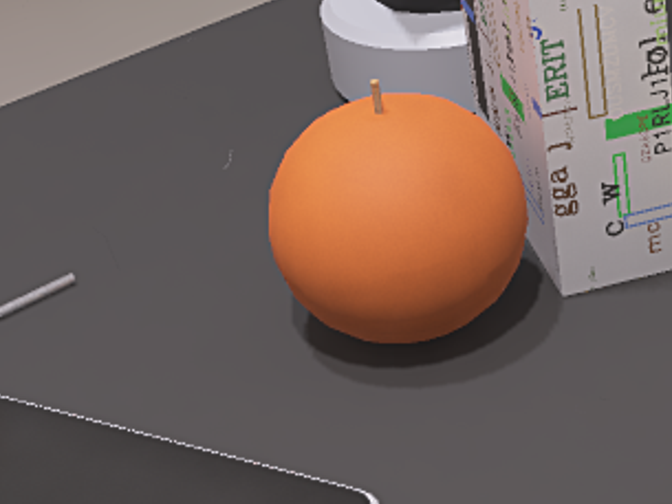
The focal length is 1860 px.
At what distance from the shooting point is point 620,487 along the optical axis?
491 millimetres

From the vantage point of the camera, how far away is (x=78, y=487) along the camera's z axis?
20.26 inches

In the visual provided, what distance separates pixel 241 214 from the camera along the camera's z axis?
64.9cm

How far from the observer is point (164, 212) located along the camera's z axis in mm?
660

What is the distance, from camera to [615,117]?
54.5 centimetres

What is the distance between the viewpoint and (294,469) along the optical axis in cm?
52.0
